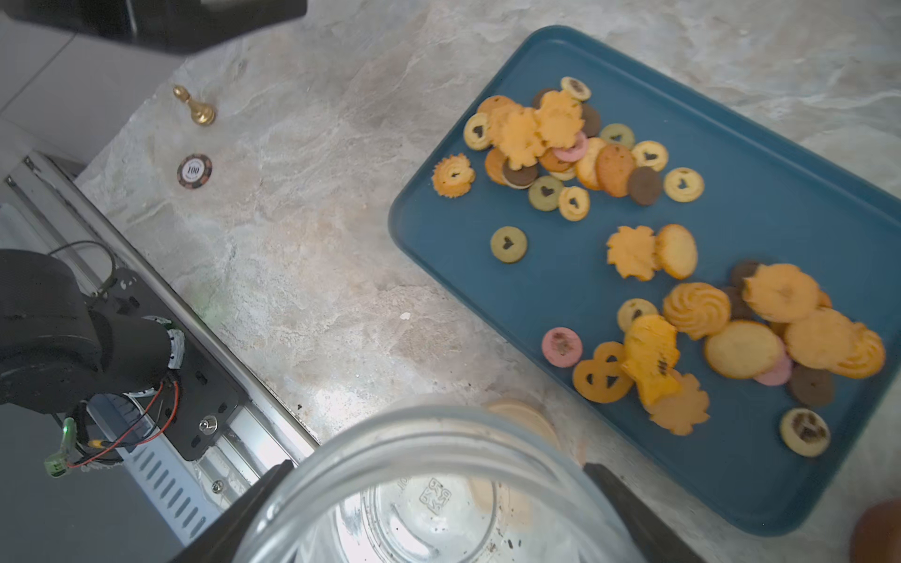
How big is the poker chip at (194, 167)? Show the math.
Real size ~ 4.0 cm
Opposite edges: (194, 154), (194, 188)
Size in pixels = 188 - 154 = 34 px
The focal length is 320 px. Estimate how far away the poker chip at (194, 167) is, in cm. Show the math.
Depth = focal length * real size / size in pixels = 320 * 4.0 / 34 = 37.6 cm
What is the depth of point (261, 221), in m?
0.333
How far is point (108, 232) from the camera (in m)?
0.356
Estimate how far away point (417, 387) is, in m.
0.278
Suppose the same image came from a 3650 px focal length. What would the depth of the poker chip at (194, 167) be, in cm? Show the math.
Depth = focal length * real size / size in pixels = 3650 * 4.0 / 34 = 429.4 cm
